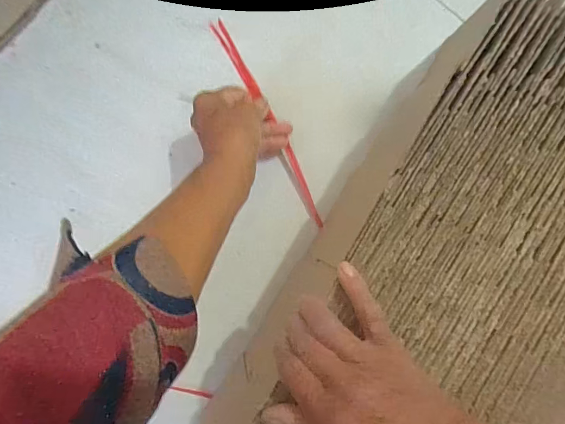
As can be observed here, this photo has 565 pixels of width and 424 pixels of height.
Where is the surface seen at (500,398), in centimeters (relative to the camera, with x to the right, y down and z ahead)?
(15.4, 13.2, 28.5)

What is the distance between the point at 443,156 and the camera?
29.9cm

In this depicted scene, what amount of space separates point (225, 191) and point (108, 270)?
11.4 cm

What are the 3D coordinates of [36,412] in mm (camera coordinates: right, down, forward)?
(-90, 74, 148)

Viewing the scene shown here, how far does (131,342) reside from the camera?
0.628 feet

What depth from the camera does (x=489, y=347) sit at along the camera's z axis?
28.8cm

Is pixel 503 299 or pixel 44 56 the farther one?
pixel 44 56

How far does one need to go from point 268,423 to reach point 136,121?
331 millimetres

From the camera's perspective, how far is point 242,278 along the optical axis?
42.3 centimetres

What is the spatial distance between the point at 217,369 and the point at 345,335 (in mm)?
204

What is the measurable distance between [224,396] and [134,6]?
43.2 centimetres

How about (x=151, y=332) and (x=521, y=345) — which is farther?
(x=521, y=345)

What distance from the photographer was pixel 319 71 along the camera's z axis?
0.456m

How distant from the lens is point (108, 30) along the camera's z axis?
0.450m

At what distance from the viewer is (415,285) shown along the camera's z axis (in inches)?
11.45

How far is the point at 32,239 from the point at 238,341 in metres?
0.244

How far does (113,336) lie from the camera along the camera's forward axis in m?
0.185

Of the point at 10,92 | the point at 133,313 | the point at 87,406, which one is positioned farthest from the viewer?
the point at 10,92

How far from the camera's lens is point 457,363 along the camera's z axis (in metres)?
0.287

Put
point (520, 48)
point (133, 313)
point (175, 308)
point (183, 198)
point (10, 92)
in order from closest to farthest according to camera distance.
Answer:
point (133, 313)
point (175, 308)
point (183, 198)
point (520, 48)
point (10, 92)

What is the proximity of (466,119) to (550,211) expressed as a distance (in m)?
0.091

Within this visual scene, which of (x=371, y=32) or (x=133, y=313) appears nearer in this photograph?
(x=133, y=313)

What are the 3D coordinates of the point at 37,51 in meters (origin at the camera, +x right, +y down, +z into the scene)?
(-0.271, -0.177, 0.445)
